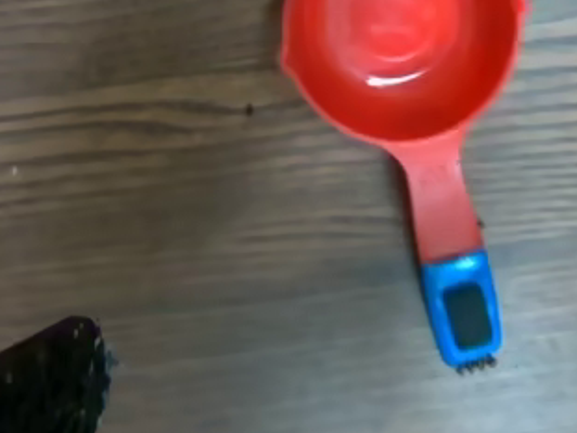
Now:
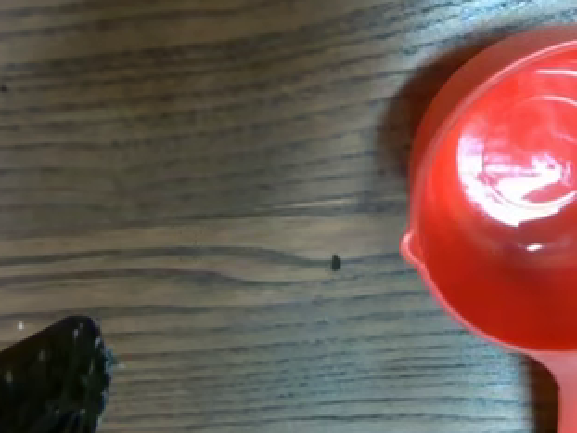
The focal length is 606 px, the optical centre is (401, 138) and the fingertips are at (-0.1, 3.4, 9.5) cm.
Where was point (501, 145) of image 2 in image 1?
[362, 7]
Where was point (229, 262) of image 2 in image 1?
[168, 113]
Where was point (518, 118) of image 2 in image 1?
out of view
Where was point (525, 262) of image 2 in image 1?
[384, 90]
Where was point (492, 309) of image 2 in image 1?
[354, 113]
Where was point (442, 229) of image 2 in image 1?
[316, 61]
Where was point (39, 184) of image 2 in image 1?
[24, 57]
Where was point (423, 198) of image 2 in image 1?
[297, 31]
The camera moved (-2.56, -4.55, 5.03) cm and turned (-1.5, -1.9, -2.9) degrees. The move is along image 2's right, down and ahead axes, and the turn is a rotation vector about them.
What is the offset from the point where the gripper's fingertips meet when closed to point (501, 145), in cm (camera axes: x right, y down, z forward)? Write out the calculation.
Match in image 1: (362, 7)
Lens distortion: small
Without the rotation = (362, 7) rotated by (1.5, 1.9, 2.9) degrees = (389, -11)
Shift in y = -11 − 145 = -156 px
Pixels from centre = -11 − 138 = -149 px
Depth = (focal length × move down − pixels from centre × move ahead) ÷ shift = (606 × (-4.55) − (-149) × 5.03) ÷ (-156) = (-2757.3 − (-749.47)) ÷ (-156) = -2007.83 ÷ (-156) = 12.9 cm
Right of the camera = (x − centre x) × depth ÷ focal length = (501 − 401) × 12.9 ÷ 606 = 2.1 cm
Down from the camera = (y − centre y) × depth ÷ focal length = (145 − 138) × 12.9 ÷ 606 = 0.1 cm
Offset = (right, down, depth) − fingertips = (2.1, 0.1, 12.9) − (-0.1, 3.4, 9.5) = (2.2, -3.3, 3.4) cm
Would closing now pinch that exact spot? no
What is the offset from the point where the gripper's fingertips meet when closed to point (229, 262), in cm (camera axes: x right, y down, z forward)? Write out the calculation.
Match in image 1: (168, 113)
Lens distortion: small
Without the rotation = (168, 113) rotated by (1.5, 1.9, 2.9) degrees = (192, 86)
Shift in y = 86 − 262 = -176 px
Pixels from centre = 86 − 138 = -52 px
Depth = (focal length × move down − pixels from centre × move ahead) ÷ shift = (606 × (-4.55) − (-52) × 5.03) ÷ (-176) = (-2757.3 − (-261.56)) ÷ (-176) = -2495.74 ÷ (-176) = 14.2 cm
Right of the camera = (x − centre x) × depth ÷ focal length = (229 − 401) × 14.2 ÷ 606 = -4.0 cm
Down from the camera = (y − centre y) × depth ÷ focal length = (262 − 138) × 14.2 ÷ 606 = 2.9 cm
Offset = (right, down, depth) − fingertips = (-4.0, 2.9, 14.2) − (-0.1, 3.4, 9.5) = (-3.9, -0.5, 4.7) cm
Would closing now pinch that exact spot? no
